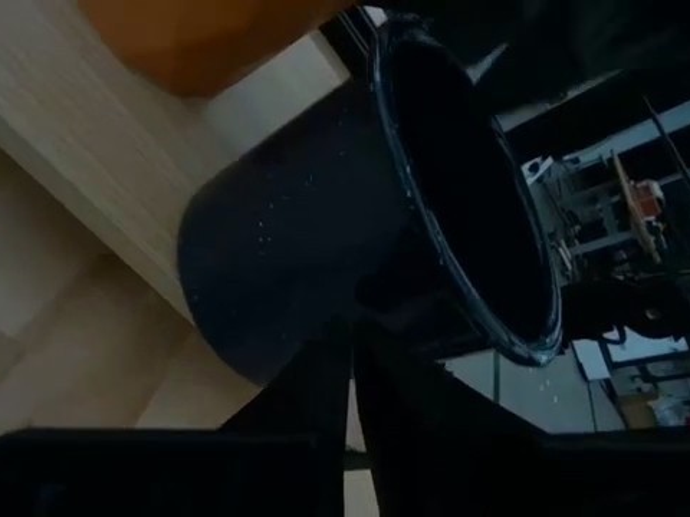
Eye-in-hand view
i need the depth for the point at (62, 290)
In millimetres, please. No need to be exact.

158 mm

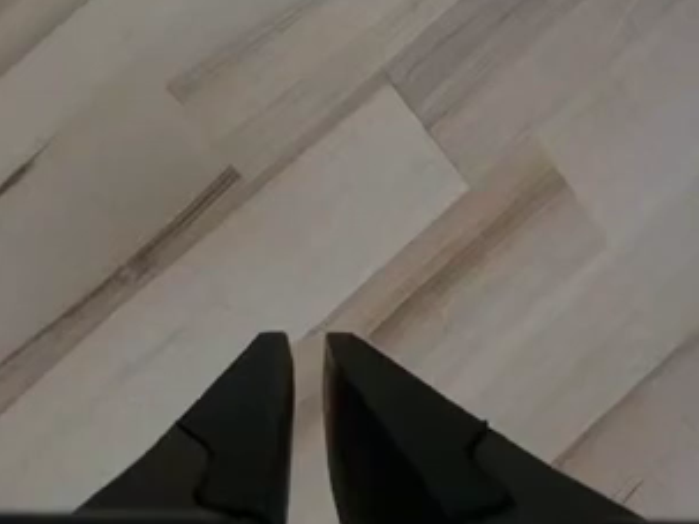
i need the depth for the point at (501, 518)
In millimetres, please. No need to be exact.

60 mm

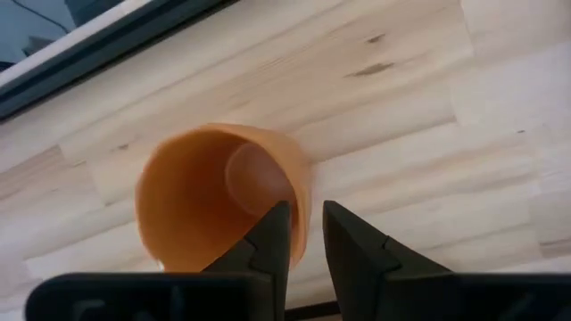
i need the depth for the point at (268, 171)
In millimetres, please. No need to be exact.

229 mm

